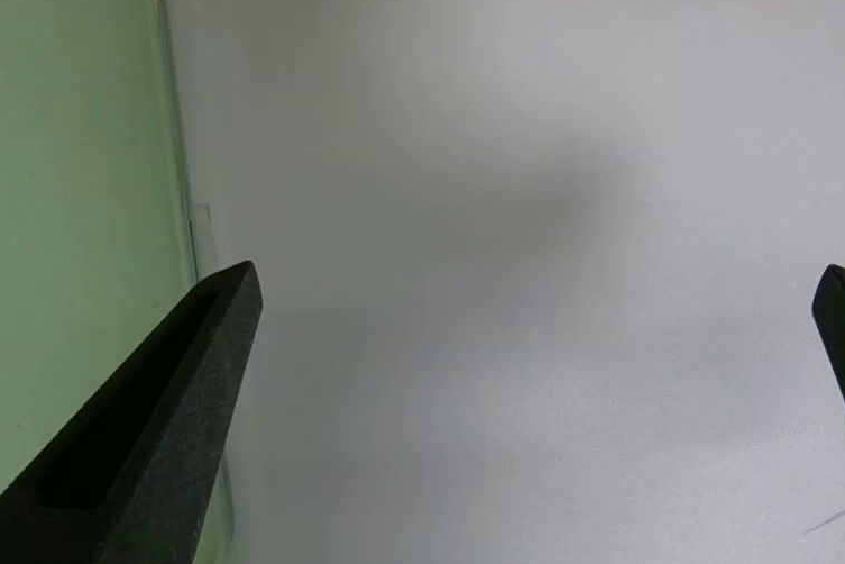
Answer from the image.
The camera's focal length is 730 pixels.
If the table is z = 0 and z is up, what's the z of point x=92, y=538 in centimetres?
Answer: Approx. 17.5cm
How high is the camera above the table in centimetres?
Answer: Approx. 23.6cm
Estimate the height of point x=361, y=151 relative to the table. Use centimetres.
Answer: Approx. 0.0cm
